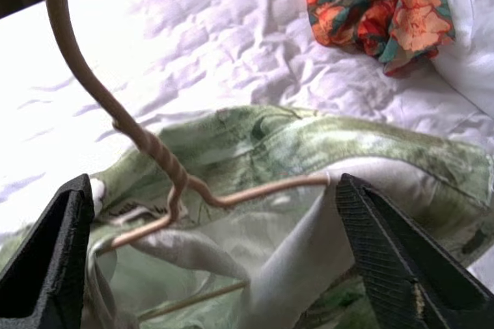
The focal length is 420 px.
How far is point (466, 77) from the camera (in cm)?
74.3
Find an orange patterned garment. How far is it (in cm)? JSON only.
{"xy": [379, 12], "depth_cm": 74.6}
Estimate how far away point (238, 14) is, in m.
0.824
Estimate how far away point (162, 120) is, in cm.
70.5
